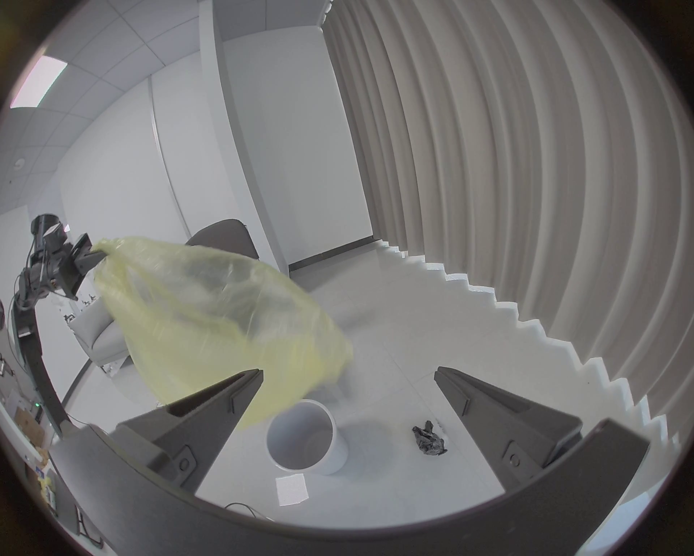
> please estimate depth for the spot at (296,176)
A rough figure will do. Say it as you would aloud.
One hundred eighty-three centimetres
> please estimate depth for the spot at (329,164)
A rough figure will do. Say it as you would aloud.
One hundred eighty-eight centimetres
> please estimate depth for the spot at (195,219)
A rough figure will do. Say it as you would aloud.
One hundred sixty-four centimetres
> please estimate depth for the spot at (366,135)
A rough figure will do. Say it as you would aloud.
One hundred fifty-six centimetres
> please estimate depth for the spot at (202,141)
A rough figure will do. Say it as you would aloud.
One hundred thirty-four centimetres
